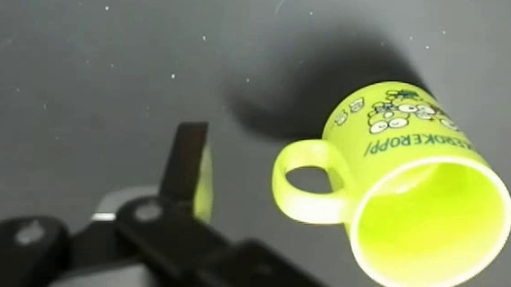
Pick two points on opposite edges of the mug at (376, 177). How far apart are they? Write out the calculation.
Actual size ≈ 12.0 cm
Opposite edges: (329, 119), (461, 282)
Size in the image = √((461 - 329)² + (282 - 119)²) = 210 px
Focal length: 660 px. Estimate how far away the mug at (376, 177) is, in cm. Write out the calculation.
Distance from the camera = focal length · actual size / size in the image = 660 · 12.0 / 210 = 37.7 cm
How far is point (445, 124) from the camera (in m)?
0.369
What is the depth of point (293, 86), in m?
0.413
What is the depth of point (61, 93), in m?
0.399
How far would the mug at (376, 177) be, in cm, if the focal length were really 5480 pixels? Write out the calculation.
Distance from the camera = focal length · actual size / size in the image = 5480 · 12.0 / 210 = 313.1 cm
